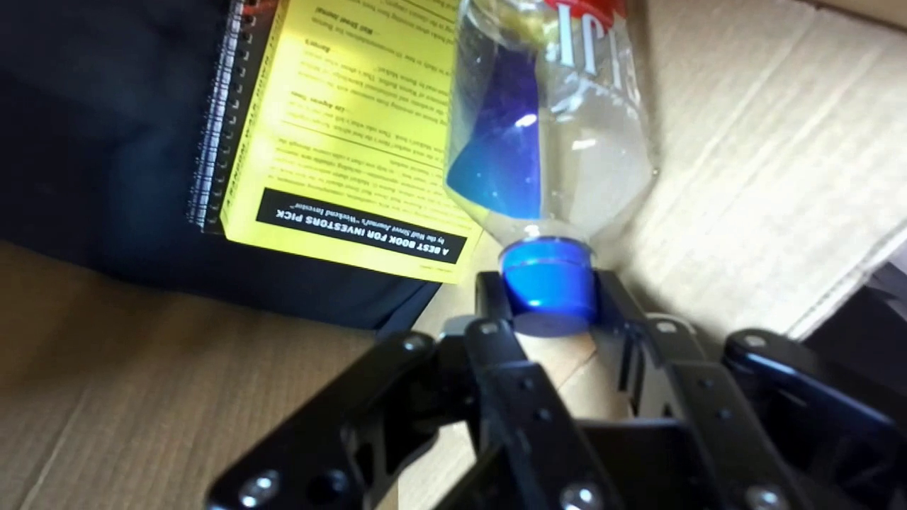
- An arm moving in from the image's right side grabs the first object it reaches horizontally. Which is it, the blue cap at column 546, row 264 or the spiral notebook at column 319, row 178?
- the blue cap
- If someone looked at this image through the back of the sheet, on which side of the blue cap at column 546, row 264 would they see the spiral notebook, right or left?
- right
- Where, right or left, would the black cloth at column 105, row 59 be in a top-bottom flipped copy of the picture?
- left
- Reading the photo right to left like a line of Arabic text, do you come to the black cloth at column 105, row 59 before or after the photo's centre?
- after
